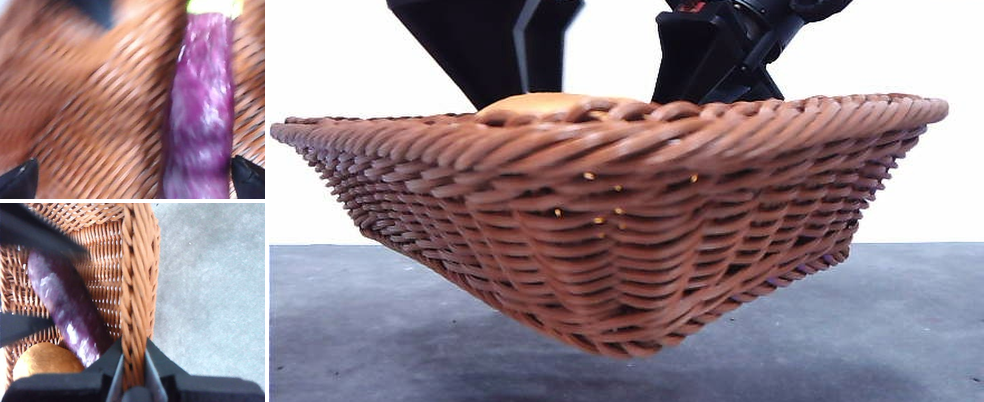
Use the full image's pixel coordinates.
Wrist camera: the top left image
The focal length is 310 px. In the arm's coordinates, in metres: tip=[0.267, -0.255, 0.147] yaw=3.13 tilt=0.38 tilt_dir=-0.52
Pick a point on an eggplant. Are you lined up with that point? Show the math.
Eggplant: pixel (202, 145)
Going straight down, the gripper lands at: (158, 141)
Error right in the picture ≈ 0.028 m
Error up in the picture ≈ 0.011 m
Picture right, in the arm's axes = (cos(yaw), sin(yaw)) = (cos(3.13), sin(3.13)) = (-1.000, 0.012)
Picture up, in the arm's axes = (-sin(yaw), cos(yaw)) = (-0.012, -1.000)
Move = error right × picture right + error up × picture up = 0.028 × (-1.000, 0.012) + 0.011 × (-0.012, -1.000) = (-0.028, -0.011) m
Goal = tip + move = (0.267, -0.255) + (-0.028, -0.011) = (0.239, -0.266) m
Distance to move = √((-0.028)² + (-0.011)²) = 0.030 m
Lined up (within 0.02 m)? 0.030 ≥ 0.02, so no
